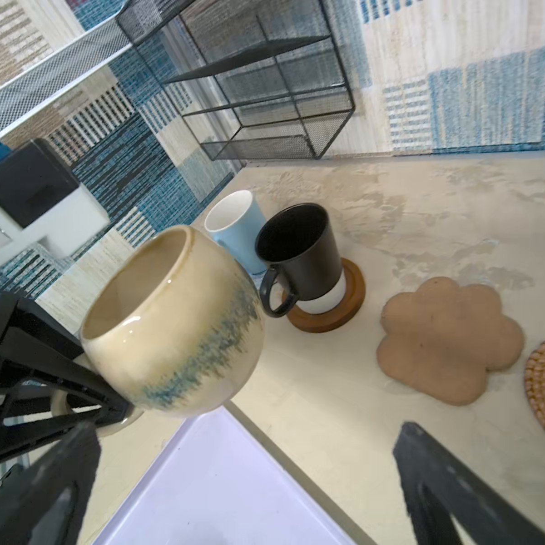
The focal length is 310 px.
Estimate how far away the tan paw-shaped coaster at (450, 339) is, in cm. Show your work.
Real size ≈ 11.9 cm
Edges: (424, 392), (472, 285)
Size in the image = sqrt((472 - 424)^2 + (392 - 285)^2) = 117 px
Distance = focal length * real size / size in the image = 310 * 11.9 / 117 = 31.5 cm
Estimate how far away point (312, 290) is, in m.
0.346
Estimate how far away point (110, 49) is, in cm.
60.3
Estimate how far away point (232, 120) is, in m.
0.763
